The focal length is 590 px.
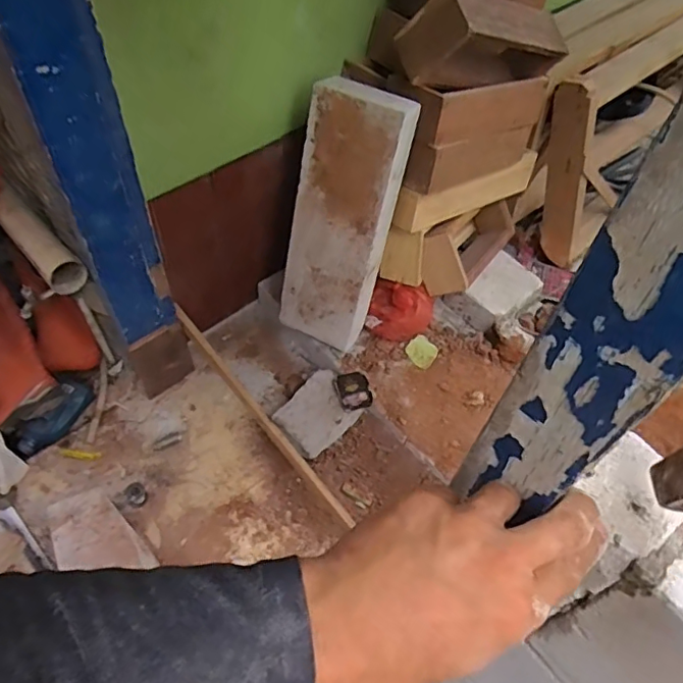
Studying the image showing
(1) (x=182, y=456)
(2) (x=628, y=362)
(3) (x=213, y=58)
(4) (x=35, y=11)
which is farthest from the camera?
(1) (x=182, y=456)

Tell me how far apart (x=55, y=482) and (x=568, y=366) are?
139.3 centimetres

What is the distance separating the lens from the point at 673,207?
0.567 ft

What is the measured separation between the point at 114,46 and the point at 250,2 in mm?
310

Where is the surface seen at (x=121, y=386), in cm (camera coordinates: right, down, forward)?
(-56.8, 11.7, 152.1)

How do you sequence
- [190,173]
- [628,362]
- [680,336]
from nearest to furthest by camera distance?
[680,336]
[628,362]
[190,173]

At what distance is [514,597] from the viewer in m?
0.267

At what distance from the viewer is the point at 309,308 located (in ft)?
4.864

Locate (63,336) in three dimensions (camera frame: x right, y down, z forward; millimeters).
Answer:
(-687, -11, 1453)

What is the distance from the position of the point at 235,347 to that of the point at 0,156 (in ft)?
2.347

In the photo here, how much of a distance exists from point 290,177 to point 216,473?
2.485ft

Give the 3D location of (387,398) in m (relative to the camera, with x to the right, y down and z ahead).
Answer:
(0.117, 0.142, 1.478)

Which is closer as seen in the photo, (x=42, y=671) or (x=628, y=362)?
(x=628, y=362)

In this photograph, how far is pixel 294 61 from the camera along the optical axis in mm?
1261

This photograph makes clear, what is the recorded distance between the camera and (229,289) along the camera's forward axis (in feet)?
5.320

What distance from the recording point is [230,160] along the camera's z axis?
1.297 meters

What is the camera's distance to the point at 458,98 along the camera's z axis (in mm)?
1247

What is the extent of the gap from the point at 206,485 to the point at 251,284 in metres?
0.589

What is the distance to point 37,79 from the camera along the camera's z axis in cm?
87.0

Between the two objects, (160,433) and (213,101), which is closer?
(213,101)

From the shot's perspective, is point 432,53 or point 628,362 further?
point 432,53

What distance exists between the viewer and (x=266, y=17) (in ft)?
3.779

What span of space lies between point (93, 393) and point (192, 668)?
134.8 centimetres
